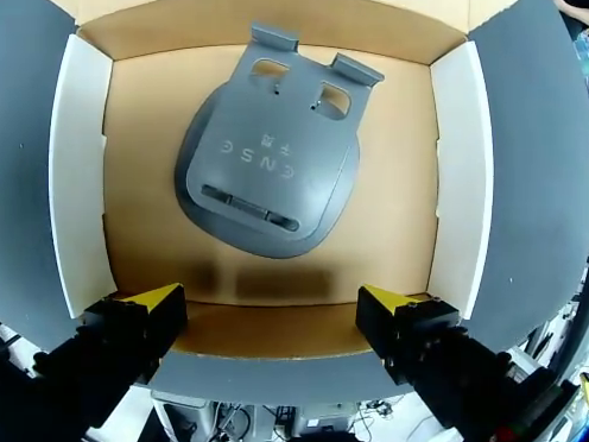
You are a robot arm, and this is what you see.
1. Grasp planning: width of the dark grey metal phone stand at pixel (266, 164)?
a) 53 millimetres
b) 76 millimetres
c) 37 millimetres
b
